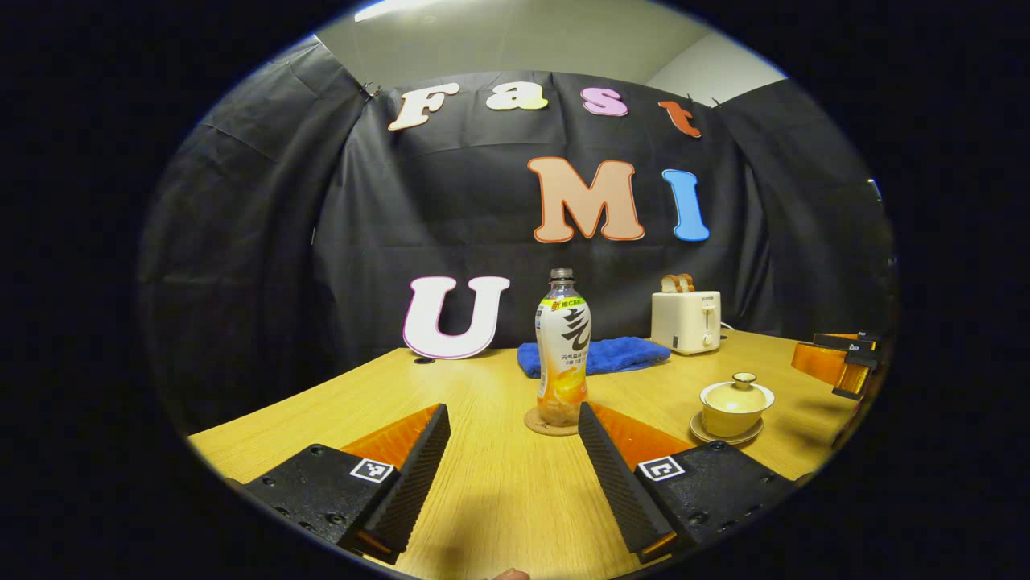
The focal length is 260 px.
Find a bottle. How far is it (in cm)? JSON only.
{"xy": [563, 323], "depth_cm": 25.3}
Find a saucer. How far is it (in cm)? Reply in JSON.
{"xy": [698, 432], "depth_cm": 16.8}
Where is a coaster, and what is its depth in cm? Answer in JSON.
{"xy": [531, 420], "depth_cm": 28.2}
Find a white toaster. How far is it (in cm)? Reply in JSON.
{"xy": [685, 311], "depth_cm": 46.9}
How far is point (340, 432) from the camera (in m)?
0.21
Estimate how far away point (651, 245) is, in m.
0.73
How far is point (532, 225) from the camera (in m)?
0.72
